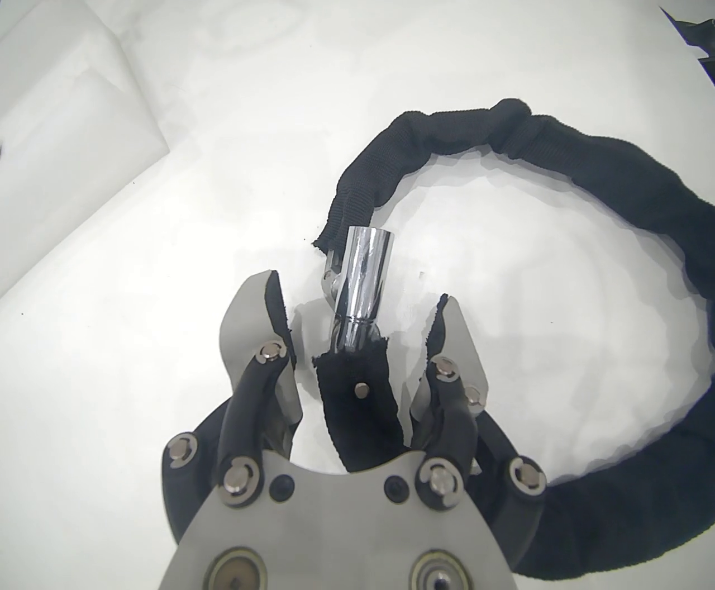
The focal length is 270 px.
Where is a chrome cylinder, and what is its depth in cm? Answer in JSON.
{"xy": [368, 246], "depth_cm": 10.3}
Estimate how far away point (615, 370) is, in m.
0.113
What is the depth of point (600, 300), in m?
0.117
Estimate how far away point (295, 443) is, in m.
0.134
